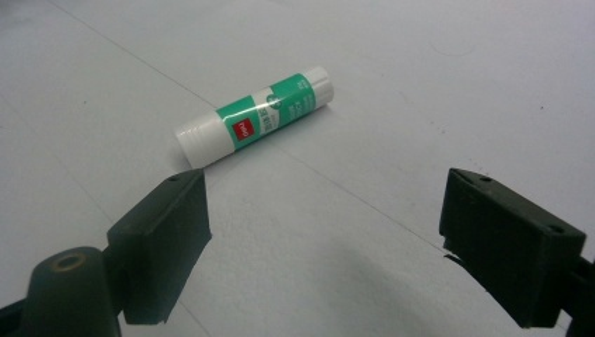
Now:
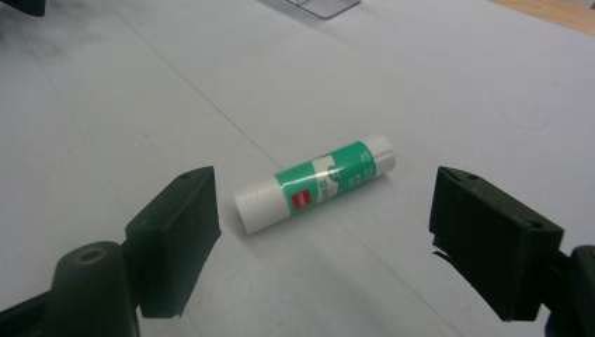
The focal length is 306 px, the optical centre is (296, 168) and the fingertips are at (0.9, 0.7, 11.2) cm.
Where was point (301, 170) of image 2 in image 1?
[240, 104]
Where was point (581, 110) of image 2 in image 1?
[500, 36]
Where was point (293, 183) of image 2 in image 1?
[235, 115]
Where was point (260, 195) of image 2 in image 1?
[202, 129]
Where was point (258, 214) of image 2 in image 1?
[202, 149]
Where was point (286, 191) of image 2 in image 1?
[227, 123]
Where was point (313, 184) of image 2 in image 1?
[254, 114]
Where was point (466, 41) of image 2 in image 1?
out of view
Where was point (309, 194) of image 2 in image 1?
[250, 123]
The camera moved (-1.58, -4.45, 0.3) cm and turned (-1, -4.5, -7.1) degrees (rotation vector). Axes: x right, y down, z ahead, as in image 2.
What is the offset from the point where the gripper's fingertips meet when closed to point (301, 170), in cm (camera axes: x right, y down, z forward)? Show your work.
Match in image 1: (240, 104)
Lens distortion: small
Corrected for the turn = (240, 104) rotated by (1, 4.5, 7.1) degrees = (273, 94)
Parallax in y = 94 − 170 = -76 px
Pixels from centre = 94 − 168 = -74 px
Depth = (focal length × move down − pixels from centre × move ahead) ÷ parallax = (306 × (-4.45) − (-74) × 0.3) ÷ (-76) = (-1361.7 − (-22.2)) ÷ (-76) = -1339.5 ÷ (-76) = 17.6 cm
Right of the camera = (x − centre x) × depth ÷ focal length = (301 − 296) × 17.6 ÷ 306 = 0.3 cm
Down from the camera = (y − centre y) × depth ÷ focal length = (170 − 168) × 17.6 ÷ 306 = 0.1 cm
Offset = (right, down, depth) − fingertips = (0.3, 0.1, 17.6) − (0.9, 0.7, 11.2) = (-0.6, -0.6, 6.4) cm
Would the fingertips close on that exact spot? no
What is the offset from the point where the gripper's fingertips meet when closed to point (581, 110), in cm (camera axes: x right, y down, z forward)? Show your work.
Match in image 1: (500, 36)
Lens distortion: small
Corrected for the turn = (500, 36) rotated by (1, 4.5, 7.1) degrees = (555, 51)
Parallax in y = 51 − 110 = -59 px
Pixels from centre = 51 − 168 = -117 px
Depth = (focal length × move down − pixels from centre × move ahead) ÷ parallax = (306 × (-4.45) − (-117) × 0.3) ÷ (-59) = (-1361.7 − (-35.1)) ÷ (-59) = -1326.6 ÷ (-59) = 22.5 cm
Right of the camera = (x − centre x) × depth ÷ focal length = (581 − 296) × 22.5 ÷ 306 = 21.0 cm
Down from the camera = (y − centre y) × depth ÷ focal length = (110 − 168) × 22.5 ÷ 306 = -4.3 cm
Offset = (right, down, depth) − fingertips = (21.0, -4.3, 22.5) − (0.9, 0.7, 11.2) = (20.1, -5.0, 11.3) cm
Would the fingertips close on that exact spot? no
